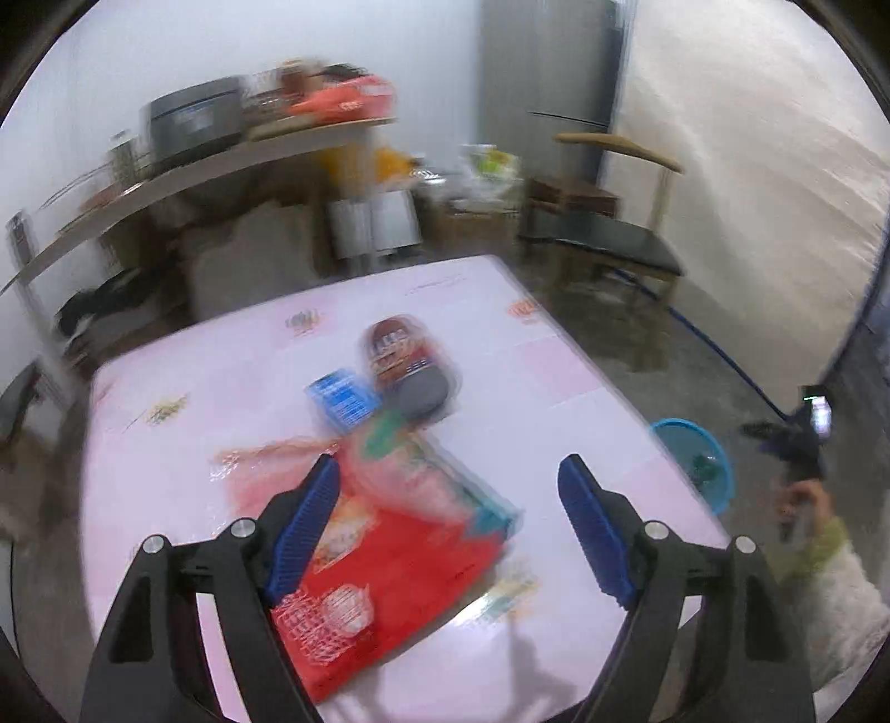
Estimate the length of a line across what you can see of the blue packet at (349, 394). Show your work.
Physical span ≈ 4.8 cm
Edge pixels: (321, 412), (367, 384)
Apparent span = √((367 - 321)² + (412 - 384)²) = 54 px
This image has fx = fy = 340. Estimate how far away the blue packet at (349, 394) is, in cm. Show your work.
Depth = focal length × physical span / apparent span = 340 × 4.8 / 54 = 30.2 cm
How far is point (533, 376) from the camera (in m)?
0.371
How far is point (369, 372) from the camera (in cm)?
37.3
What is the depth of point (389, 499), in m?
0.215
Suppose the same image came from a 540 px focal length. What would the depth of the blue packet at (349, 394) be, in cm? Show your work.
Depth = focal length × physical span / apparent span = 540 × 4.8 / 54 = 48.0 cm
